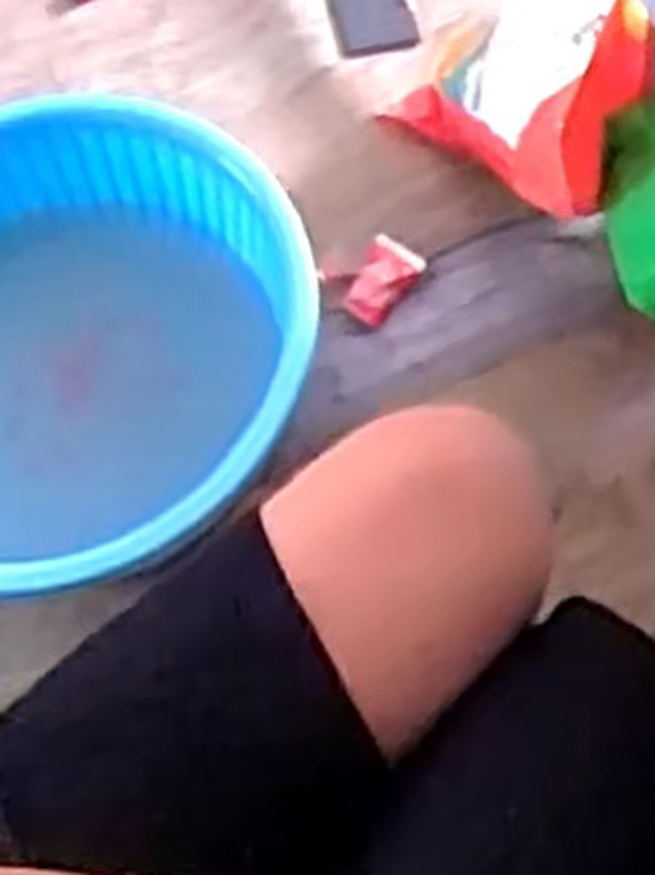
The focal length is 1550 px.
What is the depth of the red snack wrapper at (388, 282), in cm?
112.3
